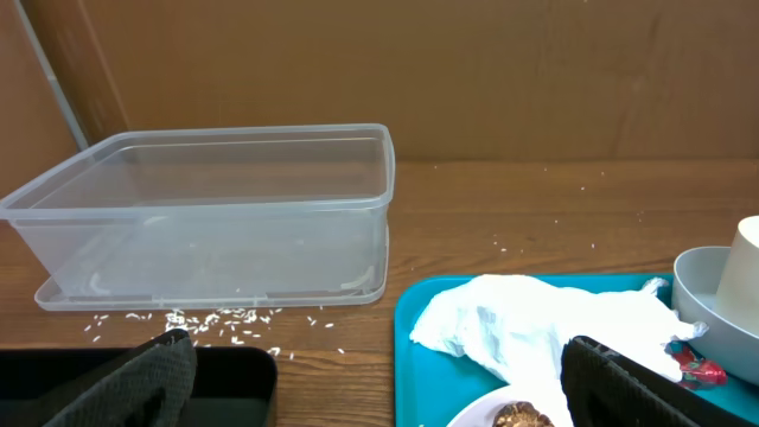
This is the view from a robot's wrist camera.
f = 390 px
L/R offset to the white napkin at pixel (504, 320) from the tips? Tell me briefly. 3.3 inches to the right, more or less.
How big is the sideways gap from the hand to the white shallow bowl at pixel (728, 344), and which way? Tell me briefly. Roughly 9.0 inches to the right.
From the jaws, how far left or right is the big teal serving tray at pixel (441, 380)? Tell me briefly. Approximately 1.7 inches to the right.
